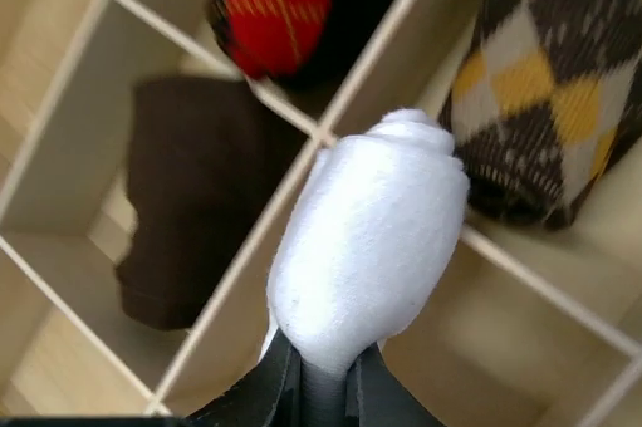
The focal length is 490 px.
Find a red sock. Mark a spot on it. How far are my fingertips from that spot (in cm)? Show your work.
Where the fingertips would meet: pixel (335, 336), depth ≈ 14.9 cm
Red sock: pixel (277, 11), depth ≈ 15.0 cm
Ahead = object depth - fingertip depth = 15.0 - 14.9 = 0.1 cm
Right of the fingertips ≈ -1.8 cm
Down from the fingertips ≈ -9.9 cm
Straight-line distance = √(ahead² + right² + down²) = √(0.1² + (-1.8)² + (-9.9)²) = 10.1 cm
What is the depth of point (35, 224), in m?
0.217
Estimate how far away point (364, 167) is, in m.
0.110
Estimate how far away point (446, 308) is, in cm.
18.2
